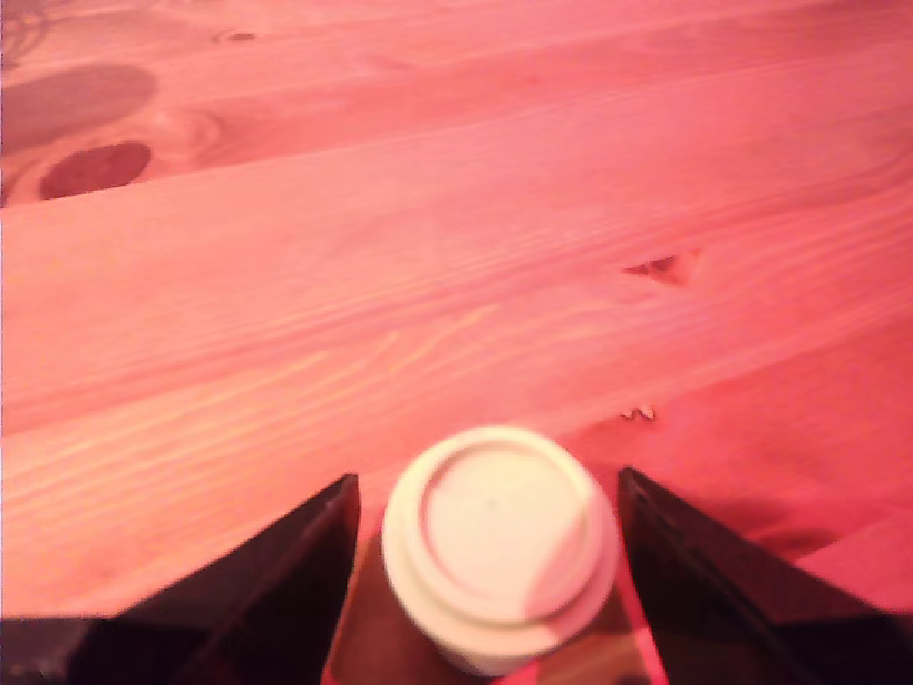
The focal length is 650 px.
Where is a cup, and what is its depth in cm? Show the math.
Position in the image: (500, 534)
Edges: (430, 449), (567, 638)
Apparent span = √((567 - 430)² + (638 - 449)²) = 233 px
Actual span ≈ 3.4 cm
Distance from the camera = focal length · actual span / apparent span = 650 · 3.4 / 233 = 9.5 cm
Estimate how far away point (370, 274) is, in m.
0.19
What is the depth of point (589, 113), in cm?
25.4
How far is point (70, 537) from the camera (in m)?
0.14
